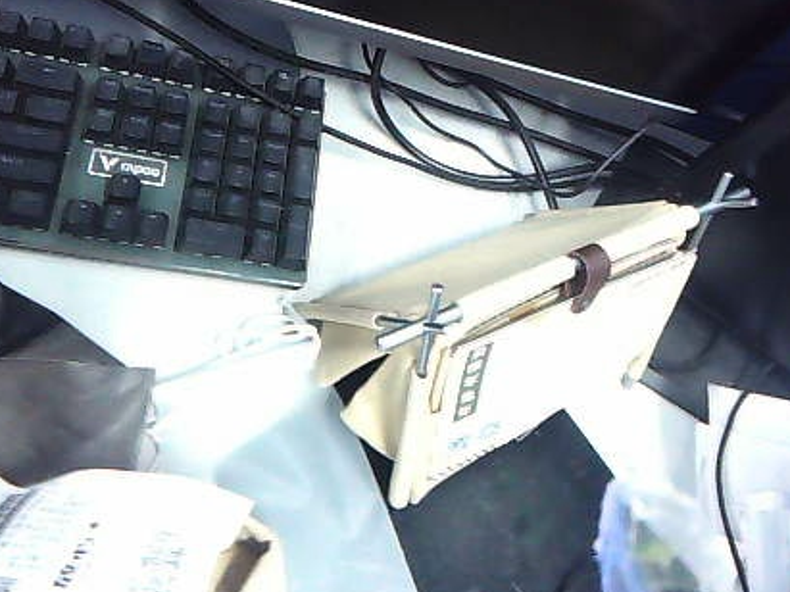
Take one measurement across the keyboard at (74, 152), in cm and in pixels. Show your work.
Physical span ≈ 13.2 cm
Opposite edges: (55, 250), (97, 38)
Span in the image = √((97 - 55)² + (250 - 38)²) = 216 px
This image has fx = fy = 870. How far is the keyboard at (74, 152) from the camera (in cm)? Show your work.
Distance from the camera = focal length × physical span / span in the image = 870 × 13.2 / 216 = 53.2 cm
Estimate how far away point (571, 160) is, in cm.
65.7
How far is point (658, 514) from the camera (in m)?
0.552
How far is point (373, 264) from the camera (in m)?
0.568
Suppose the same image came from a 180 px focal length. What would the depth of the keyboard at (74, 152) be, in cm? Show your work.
Distance from the camera = focal length × physical span / span in the image = 180 × 13.2 / 216 = 11.0 cm
